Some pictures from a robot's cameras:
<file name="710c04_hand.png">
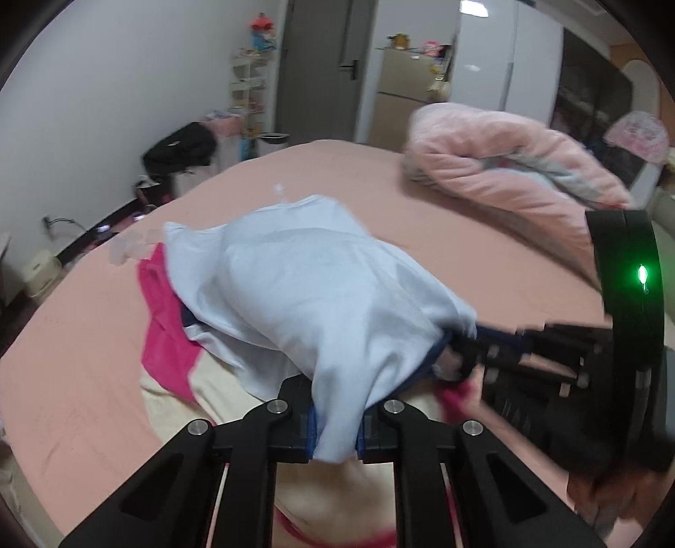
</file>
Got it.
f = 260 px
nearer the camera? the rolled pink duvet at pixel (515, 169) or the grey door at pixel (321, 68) the rolled pink duvet
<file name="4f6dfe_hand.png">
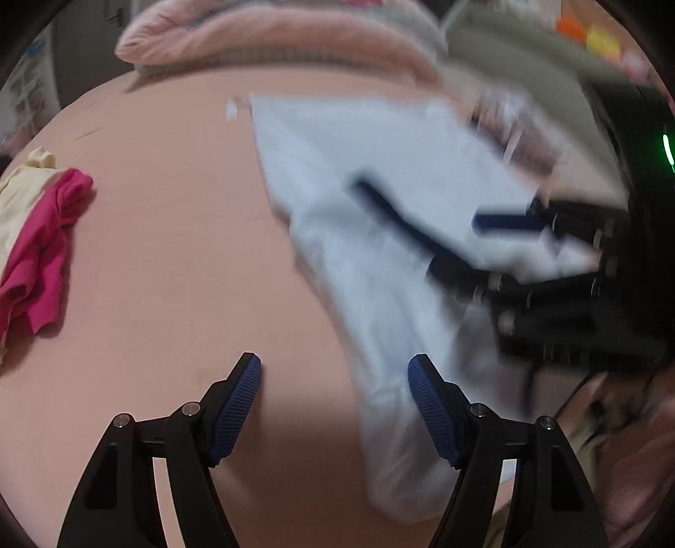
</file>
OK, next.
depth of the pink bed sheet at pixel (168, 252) 0.150m
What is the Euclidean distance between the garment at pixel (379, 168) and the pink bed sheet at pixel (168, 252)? 0.188m
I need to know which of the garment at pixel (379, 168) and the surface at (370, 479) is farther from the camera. the garment at pixel (379, 168)
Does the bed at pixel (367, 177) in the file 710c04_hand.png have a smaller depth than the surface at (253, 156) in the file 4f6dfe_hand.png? no
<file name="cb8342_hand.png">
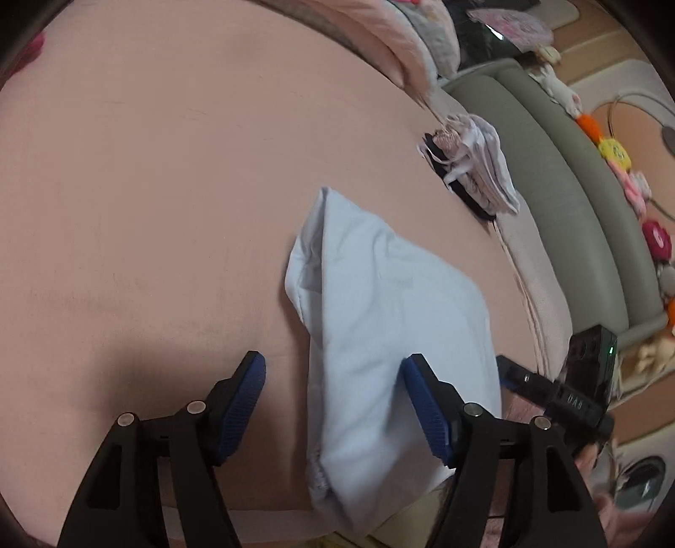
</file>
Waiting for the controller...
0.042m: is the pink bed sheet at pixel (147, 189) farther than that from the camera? yes
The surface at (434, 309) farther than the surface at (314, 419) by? 0.047m
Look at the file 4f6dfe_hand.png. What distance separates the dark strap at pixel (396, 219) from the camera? 0.166m
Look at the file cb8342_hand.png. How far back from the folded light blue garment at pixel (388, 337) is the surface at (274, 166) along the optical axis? 0.037m
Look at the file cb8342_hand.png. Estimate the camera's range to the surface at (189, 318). 0.097m
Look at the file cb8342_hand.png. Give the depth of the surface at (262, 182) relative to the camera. 0.145m
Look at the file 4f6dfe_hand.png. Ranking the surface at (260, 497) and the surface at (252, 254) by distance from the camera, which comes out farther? the surface at (252, 254)
